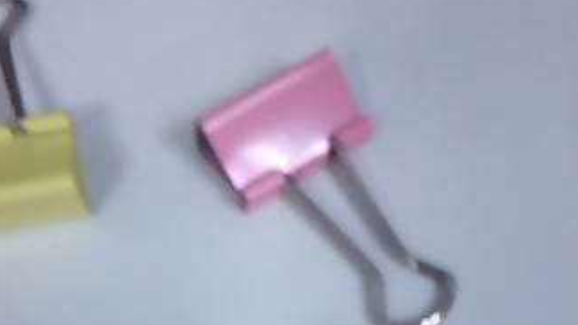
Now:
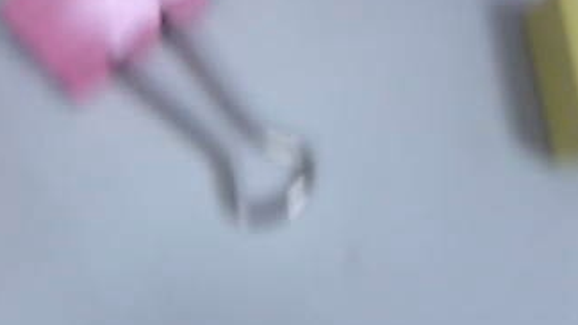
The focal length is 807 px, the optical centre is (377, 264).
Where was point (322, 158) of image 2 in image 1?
[461, 283]
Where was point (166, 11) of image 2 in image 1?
[335, 143]
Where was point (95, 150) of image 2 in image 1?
[259, 256]
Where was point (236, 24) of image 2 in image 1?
[392, 159]
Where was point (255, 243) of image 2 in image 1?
out of view
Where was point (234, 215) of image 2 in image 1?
out of view
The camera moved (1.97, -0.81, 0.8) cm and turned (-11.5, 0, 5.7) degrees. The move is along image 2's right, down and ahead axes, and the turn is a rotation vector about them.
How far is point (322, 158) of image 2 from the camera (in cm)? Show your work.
Same point in image 1: (461, 283)
Lens distortion: small
Corrected for the turn = (461, 283) rotated by (11.5, 0, -5.7) degrees = (456, 111)
Disparity in x = 456 - 322 = 134 px
Pixels from centre = 456 - 377 = 79 px
Depth = (focal length * move right - pixels from centre * move ahead) / disparity = (807 * 1.97 - 79 * 0.8) / 134 = (1589.79 - 63.2) / 134 = 1526.59 / 134 = 11.4 cm
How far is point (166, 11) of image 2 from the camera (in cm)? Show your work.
Same point in image 1: (335, 143)
Lens distortion: small
Corrected for the turn = (335, 143) rotated by (11.5, 0, -5.7) degrees = (312, -25)
Disparity in x = 312 - 166 = 146 px
Pixels from centre = 312 - 377 = -65 px
Depth = (focal length * move right - pixels from centre * move ahead) / disparity = (807 * 1.97 - (-65) * 0.8) / 146 = (1589.79 - (-52)) / 146 = 1641.79 / 146 = 11.2 cm
